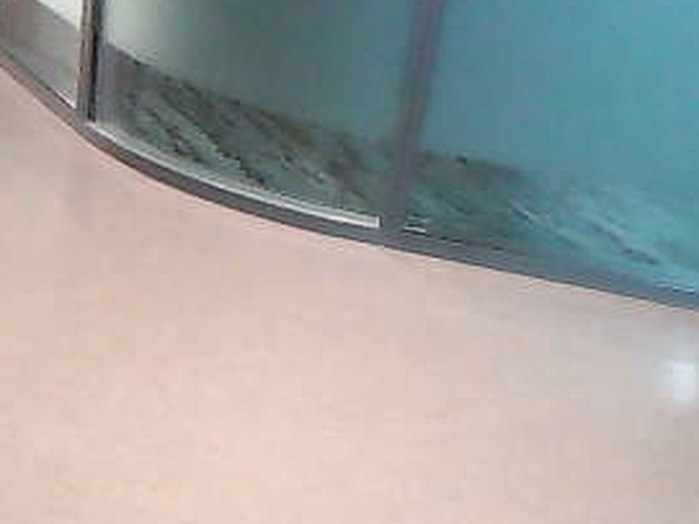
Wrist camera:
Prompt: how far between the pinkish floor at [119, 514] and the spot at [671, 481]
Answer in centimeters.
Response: 96.4 centimeters

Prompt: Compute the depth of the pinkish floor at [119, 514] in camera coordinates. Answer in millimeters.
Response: 1666 millimeters

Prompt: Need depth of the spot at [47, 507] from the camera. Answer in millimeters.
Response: 1658 millimeters

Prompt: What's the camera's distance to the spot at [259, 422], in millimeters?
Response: 1966 millimeters

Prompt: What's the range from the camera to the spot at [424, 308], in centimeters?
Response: 251.3 centimeters

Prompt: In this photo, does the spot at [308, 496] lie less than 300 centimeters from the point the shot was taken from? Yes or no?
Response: yes

